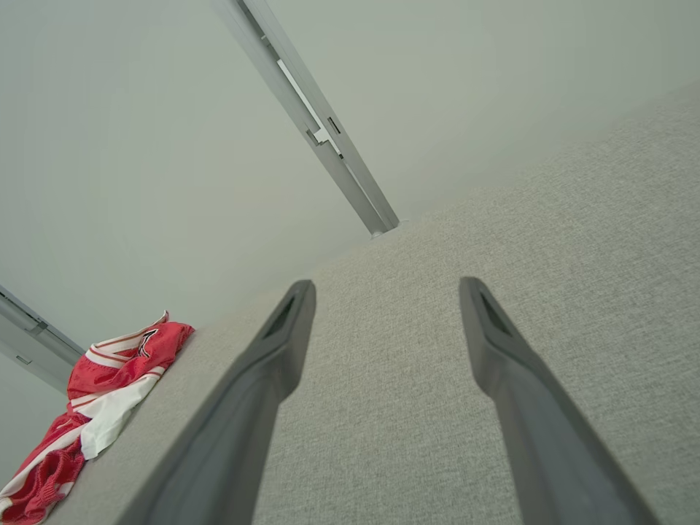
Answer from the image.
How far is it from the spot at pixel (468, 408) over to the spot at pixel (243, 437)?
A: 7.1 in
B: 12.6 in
A
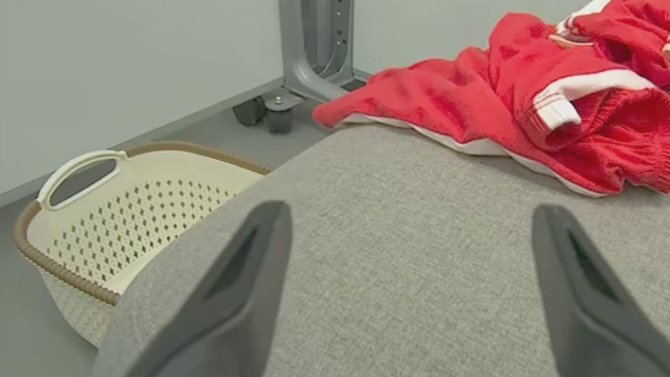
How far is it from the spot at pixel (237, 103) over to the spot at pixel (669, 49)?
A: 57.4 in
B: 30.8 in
B
